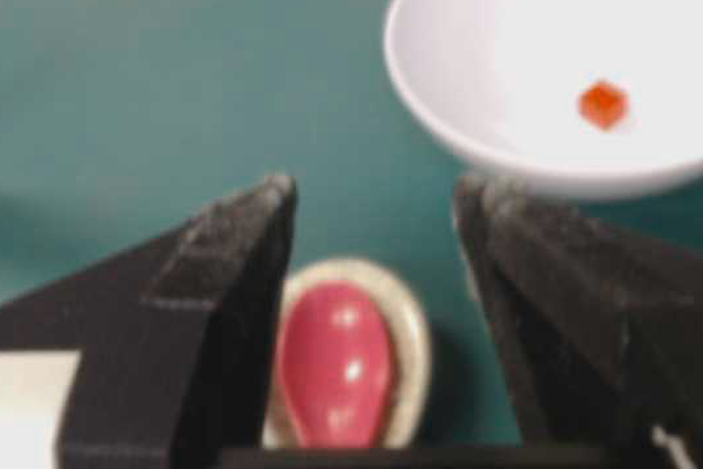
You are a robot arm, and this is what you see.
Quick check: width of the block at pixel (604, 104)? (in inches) About 0.7 in.
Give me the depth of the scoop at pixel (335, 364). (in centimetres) About 29.4 cm.
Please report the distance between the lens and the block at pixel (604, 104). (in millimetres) About 362 mm.
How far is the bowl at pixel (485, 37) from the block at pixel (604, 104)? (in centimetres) About 6.5 cm.
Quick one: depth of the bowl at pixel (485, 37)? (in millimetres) About 395 mm.
